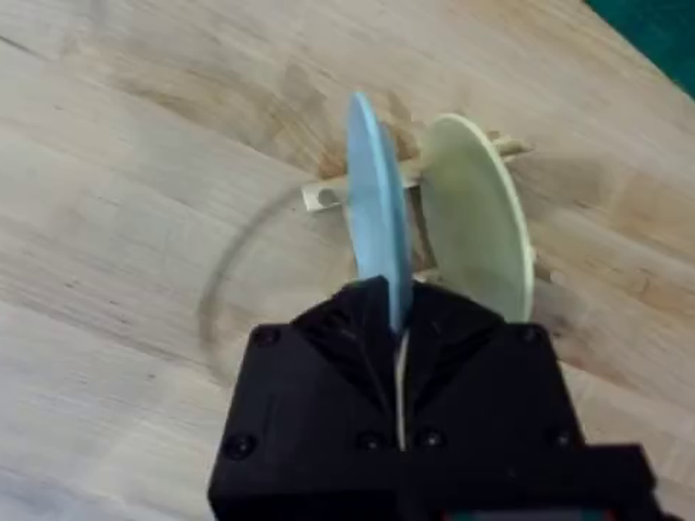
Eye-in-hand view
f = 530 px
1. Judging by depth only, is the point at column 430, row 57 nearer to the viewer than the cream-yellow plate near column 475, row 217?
No
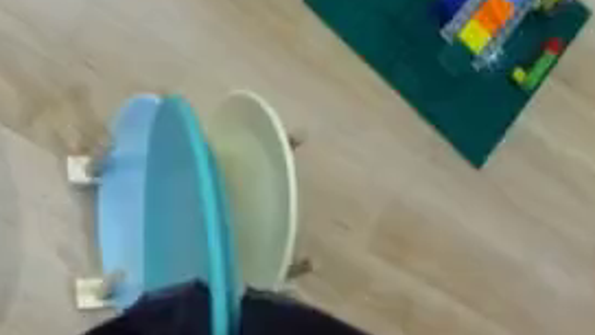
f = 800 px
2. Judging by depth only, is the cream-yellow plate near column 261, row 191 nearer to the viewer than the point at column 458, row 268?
Yes
